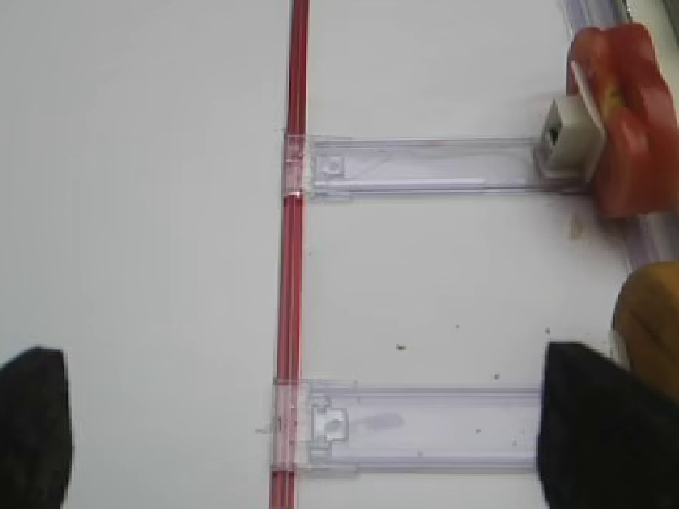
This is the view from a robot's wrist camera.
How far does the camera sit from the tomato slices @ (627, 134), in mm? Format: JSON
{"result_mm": 338}

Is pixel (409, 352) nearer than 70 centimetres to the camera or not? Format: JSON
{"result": true}

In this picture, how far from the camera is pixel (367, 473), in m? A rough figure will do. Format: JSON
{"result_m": 0.33}

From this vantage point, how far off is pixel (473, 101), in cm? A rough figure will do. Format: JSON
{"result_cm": 43}

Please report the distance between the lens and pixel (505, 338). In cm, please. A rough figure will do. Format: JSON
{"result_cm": 36}

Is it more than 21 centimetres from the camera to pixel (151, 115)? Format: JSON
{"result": true}

